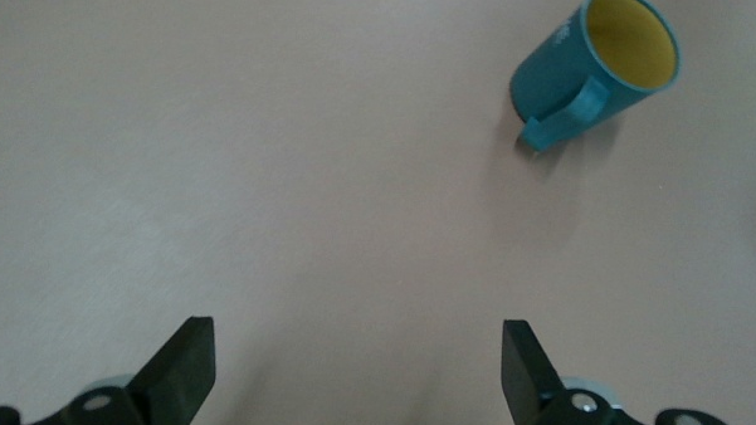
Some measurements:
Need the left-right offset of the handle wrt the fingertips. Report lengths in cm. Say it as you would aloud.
Thirteen centimetres to the right.
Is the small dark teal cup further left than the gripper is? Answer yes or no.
No.
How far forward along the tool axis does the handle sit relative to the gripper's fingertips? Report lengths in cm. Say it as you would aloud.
Sixteen centimetres.
